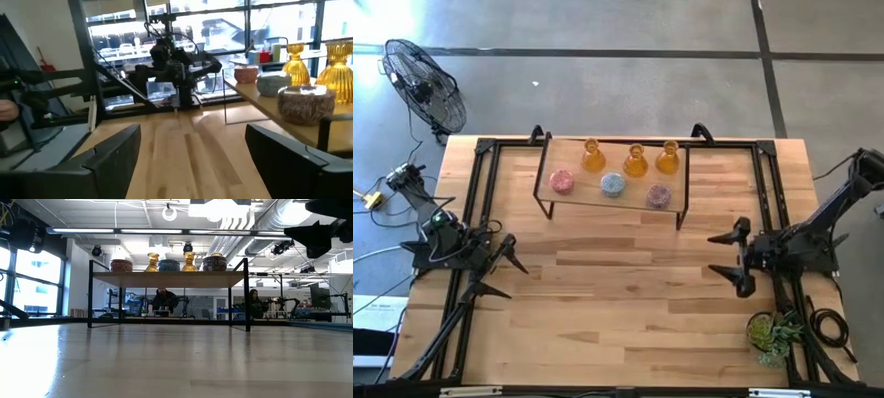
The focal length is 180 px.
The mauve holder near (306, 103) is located 16.6 cm from the end effector's fingertips.
